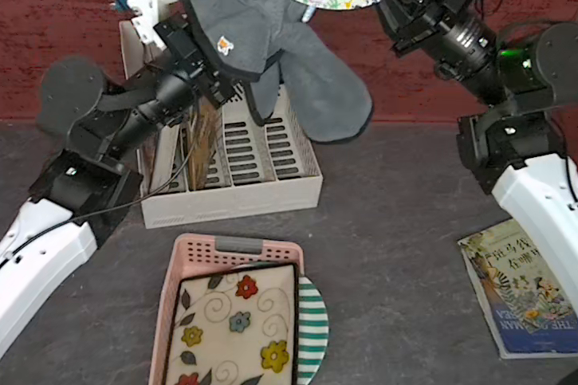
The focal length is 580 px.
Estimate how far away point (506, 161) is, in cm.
54.6
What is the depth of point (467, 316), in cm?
96.3
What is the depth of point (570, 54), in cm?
49.3
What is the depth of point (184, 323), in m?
0.923
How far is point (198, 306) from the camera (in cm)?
94.1
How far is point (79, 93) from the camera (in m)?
0.457
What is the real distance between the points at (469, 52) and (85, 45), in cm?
76.6
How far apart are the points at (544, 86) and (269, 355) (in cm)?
51.8
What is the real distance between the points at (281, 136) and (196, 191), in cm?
28.8
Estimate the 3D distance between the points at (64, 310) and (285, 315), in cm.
37.1
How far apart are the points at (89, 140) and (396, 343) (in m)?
0.664
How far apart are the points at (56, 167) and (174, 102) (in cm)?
12.5
